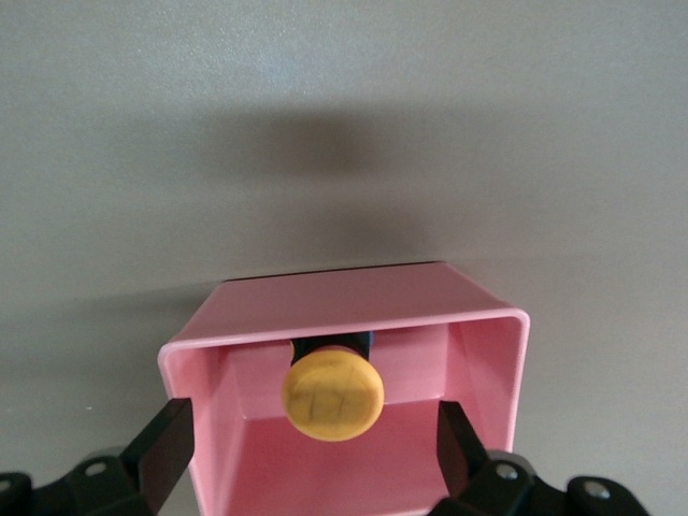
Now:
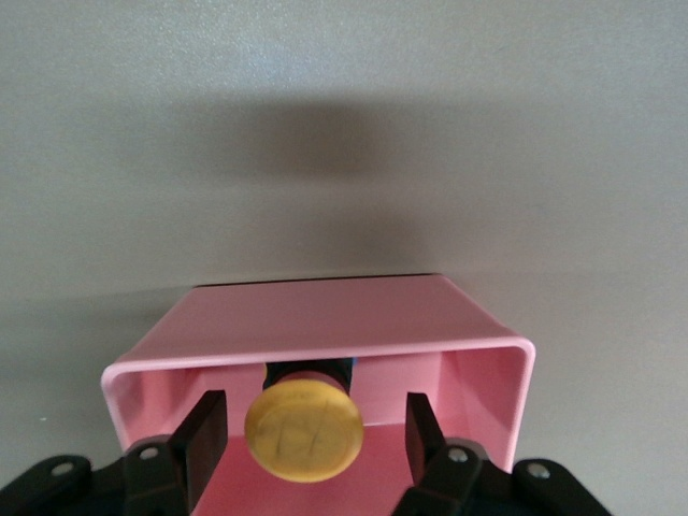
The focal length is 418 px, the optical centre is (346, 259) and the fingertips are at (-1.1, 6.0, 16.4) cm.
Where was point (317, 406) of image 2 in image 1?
[344, 372]
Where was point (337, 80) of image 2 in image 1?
[345, 91]
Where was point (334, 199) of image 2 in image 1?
[346, 197]
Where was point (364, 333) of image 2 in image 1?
[380, 311]
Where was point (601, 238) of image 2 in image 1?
[588, 223]
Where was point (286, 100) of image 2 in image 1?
[301, 111]
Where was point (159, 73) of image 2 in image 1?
[191, 93]
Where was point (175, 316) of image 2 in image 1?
[212, 304]
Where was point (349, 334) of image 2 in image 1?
[365, 312]
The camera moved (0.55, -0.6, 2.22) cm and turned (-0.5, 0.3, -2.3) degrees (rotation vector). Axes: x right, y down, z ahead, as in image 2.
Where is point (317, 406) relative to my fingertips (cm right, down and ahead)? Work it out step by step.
In image 1: (344, 372)
Lens distortion: small
Corrected for the turn = (344, 372) rotated by (0.5, -0.3, 2.3) degrees = (337, 368)
Shift in y = 368 − 406 = -38 px
Pixels from centre = 368 − 259 = 109 px
Depth = (focal length × move down − pixels from centre × move ahead) / shift = (418 × (-0.6) − 109 × 2.22) / (-38) = (-250.8 − 241.98) / (-38) = -492.78 / (-38) = 13.0 cm
Right of the camera = (x − centre x) × depth / focal length = (317 − 346) × 13.0 / 418 = -0.9 cm
Down from the camera = (y − centre y) × depth / focal length = (406 − 259) × 13.0 / 418 = 4.6 cm
Offset = (right, down, depth) − fingertips = (-0.9, 4.6, 13.0) − (-1.1, 6.0, 16.4) = (0.2, -1.4, -3.4) cm
Is that point where the fingertips would close? maybe
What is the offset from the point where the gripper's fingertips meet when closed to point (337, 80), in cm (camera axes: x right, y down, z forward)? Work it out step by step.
In image 1: (345, 91)
Lens distortion: small
Corrected for the turn = (345, 91) rotated by (0.5, -0.3, 2.3) degrees = (350, 87)
Shift in x = 350 − 337 = 13 px
Pixels from centre = 350 − 346 = 4 px
Depth = (focal length × move right − pixels from centre × move ahead) / shift = (418 × 0.55 − 4 × 2.22) / 13 = (229.9 − 8.88) / 13 = 221.02 / 13 = 17.0 cm
Right of the camera = (x − centre x) × depth / focal length = (337 − 346) × 17.0 / 418 = -0.4 cm
Down from the camera = (y − centre y) × depth / focal length = (80 − 259) × 17.0 / 418 = -7.3 cm
Offset = (right, down, depth) − fingertips = (-0.4, -7.3, 17.0) − (-1.1, 6.0, 16.4) = (0.7, -13.3, 0.6) cm
Is that point where the fingertips would close? no
